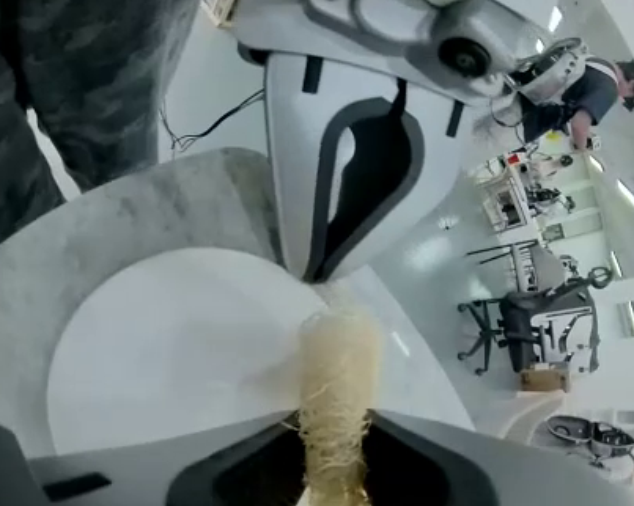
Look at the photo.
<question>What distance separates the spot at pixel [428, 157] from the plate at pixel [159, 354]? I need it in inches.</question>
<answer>5.9 in</answer>
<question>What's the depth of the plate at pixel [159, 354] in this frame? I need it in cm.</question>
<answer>9.3 cm</answer>
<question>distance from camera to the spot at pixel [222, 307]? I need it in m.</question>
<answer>0.117 m</answer>
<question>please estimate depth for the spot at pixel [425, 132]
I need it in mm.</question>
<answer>92 mm</answer>
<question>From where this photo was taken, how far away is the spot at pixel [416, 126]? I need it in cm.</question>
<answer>9.1 cm</answer>
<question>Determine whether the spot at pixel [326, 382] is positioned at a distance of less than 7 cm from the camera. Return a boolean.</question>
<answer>false</answer>
